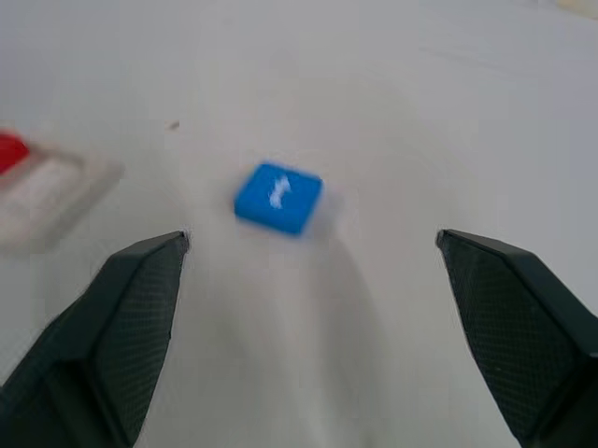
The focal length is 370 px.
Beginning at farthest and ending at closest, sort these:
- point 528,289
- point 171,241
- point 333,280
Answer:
point 333,280 → point 171,241 → point 528,289

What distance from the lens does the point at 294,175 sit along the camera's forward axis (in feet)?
0.58

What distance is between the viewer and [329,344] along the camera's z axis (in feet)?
0.44

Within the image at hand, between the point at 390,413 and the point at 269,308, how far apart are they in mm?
55

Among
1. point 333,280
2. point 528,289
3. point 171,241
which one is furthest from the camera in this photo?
point 333,280

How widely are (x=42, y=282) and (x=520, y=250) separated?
0.536 ft

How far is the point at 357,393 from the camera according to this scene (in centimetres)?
12.4

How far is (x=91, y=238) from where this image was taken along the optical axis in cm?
16.0

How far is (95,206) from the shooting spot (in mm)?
172

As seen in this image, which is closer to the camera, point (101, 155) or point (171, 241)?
point (171, 241)

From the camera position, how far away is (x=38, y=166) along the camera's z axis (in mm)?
184

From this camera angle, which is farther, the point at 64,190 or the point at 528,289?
the point at 64,190

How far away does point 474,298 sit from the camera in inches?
3.32

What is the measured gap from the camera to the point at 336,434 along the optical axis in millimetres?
115

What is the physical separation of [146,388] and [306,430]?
63 millimetres

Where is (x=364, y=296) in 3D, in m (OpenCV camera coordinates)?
(0.028, 0.029, 0.148)

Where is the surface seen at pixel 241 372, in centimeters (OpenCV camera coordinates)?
(-1.8, 5.1, 12.6)

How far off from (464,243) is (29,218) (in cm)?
17.8

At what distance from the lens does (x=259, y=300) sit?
14.5 cm

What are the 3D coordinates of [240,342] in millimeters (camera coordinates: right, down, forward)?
(-19, 43, 133)

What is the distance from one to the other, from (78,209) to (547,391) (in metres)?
0.18

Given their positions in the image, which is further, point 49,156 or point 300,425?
point 49,156
